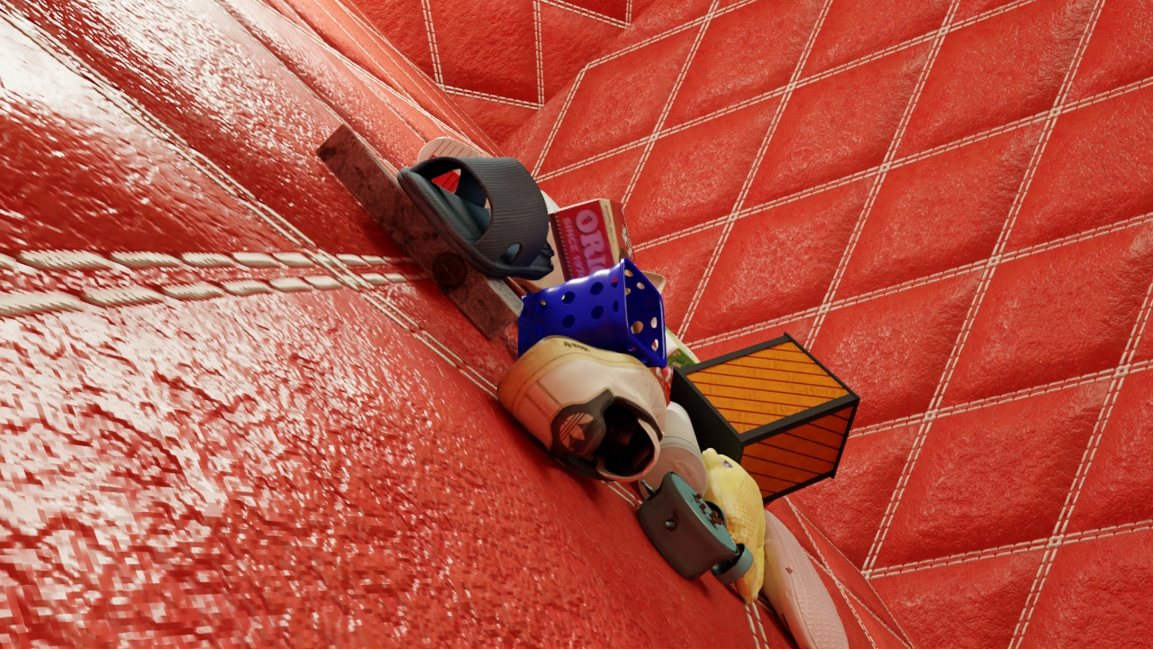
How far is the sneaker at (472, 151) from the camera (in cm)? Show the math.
Opposite edges: (443, 136), (561, 284)
Physical size across the line of sight ≈ 23.8 cm
Apparent size = √((561 - 443)² + (284 - 136)²) = 189 px
Focal length ≈ 830 px
Depth = focal length · physical size / apparent size = 830 · 23.8 / 189 = 104.5 cm
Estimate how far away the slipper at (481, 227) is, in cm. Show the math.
Opposite edges: (439, 156), (537, 279)
Physical size across the line of sight ≈ 14.2 cm
Apparent size = √((537 - 439)² + (279 - 156)²) = 157 px
Depth = focal length · physical size / apparent size = 830 · 14.2 / 157 = 75.1 cm
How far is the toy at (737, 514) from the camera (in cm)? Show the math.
Opposite edges: (708, 448), (757, 597)
Physical size across the line of sight ≈ 16.2 cm
Apparent size = √((757 - 708)² + (597 - 448)²) = 157 px
Depth = focal length · physical size / apparent size = 830 · 16.2 / 157 = 85.6 cm
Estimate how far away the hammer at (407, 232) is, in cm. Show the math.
Opposite edges: (330, 135), (510, 325)
Physical size across the line of sight ≈ 26.5 cm
Apparent size = √((510 - 330)² + (325 - 135)²) = 262 px
Depth = focal length · physical size / apparent size = 830 · 26.5 / 262 = 84.0 cm
